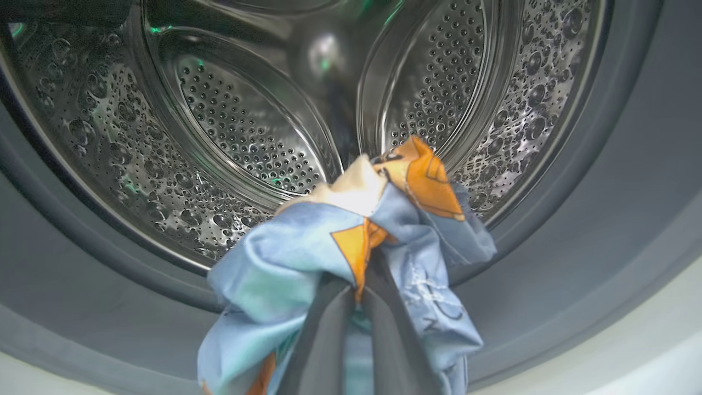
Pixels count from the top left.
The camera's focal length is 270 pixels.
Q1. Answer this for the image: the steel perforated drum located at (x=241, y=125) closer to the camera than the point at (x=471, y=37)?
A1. no

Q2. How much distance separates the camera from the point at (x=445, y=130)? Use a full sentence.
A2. The point at (x=445, y=130) appears at a camera distance of 0.424m.

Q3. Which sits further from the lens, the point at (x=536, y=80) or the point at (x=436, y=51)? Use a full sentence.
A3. Of the point at (x=436, y=51) and the point at (x=536, y=80), the camera is farther from the point at (x=436, y=51).

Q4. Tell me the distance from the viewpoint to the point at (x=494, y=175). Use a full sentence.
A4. Measured from the camera, the point at (x=494, y=175) is 0.329m away.

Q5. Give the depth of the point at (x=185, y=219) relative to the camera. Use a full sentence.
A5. The estimated depth of the point at (x=185, y=219) from the camera is 0.332m.

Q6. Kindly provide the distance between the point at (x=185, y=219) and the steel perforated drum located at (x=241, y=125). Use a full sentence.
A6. distance from the point at (x=185, y=219) to the steel perforated drum located at (x=241, y=125) is roughly 0.169m

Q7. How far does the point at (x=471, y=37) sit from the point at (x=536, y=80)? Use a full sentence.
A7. The actual distance between the point at (x=536, y=80) and the point at (x=471, y=37) is close to 0.120m.

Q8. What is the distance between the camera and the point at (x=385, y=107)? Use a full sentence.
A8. The distance between the camera and the point at (x=385, y=107) comes out to 0.411m.

